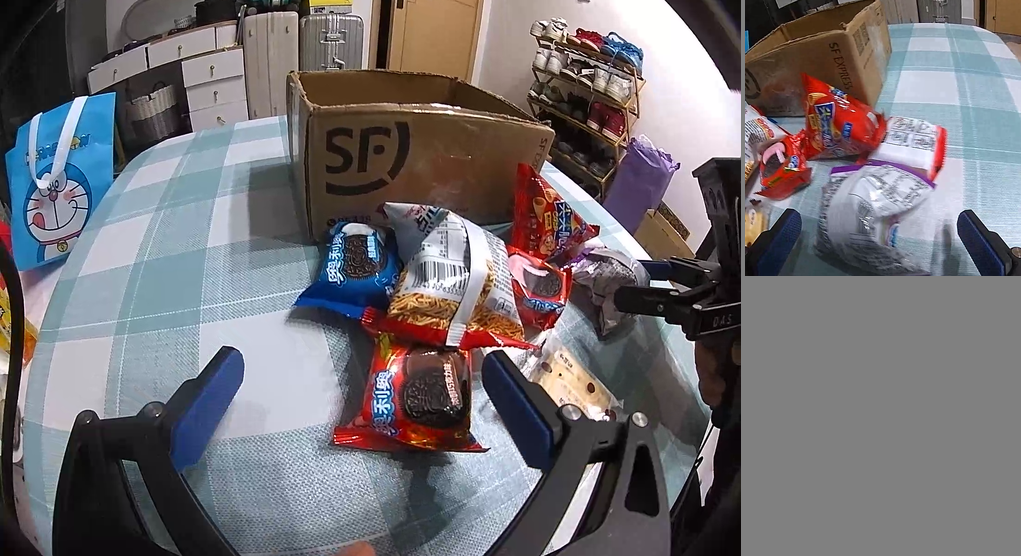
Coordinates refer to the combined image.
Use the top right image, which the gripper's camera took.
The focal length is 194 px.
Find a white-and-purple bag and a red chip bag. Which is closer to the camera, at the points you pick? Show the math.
White-and-purple bag: pixel (875, 211), depth ~ 11.8 cm
Red chip bag: pixel (835, 123), depth ~ 16.0 cm
Depths: 11.8 < 16.0
Closer: white-and-purple bag
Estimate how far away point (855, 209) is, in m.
0.12
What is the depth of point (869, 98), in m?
0.21
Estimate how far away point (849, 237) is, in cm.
11.4
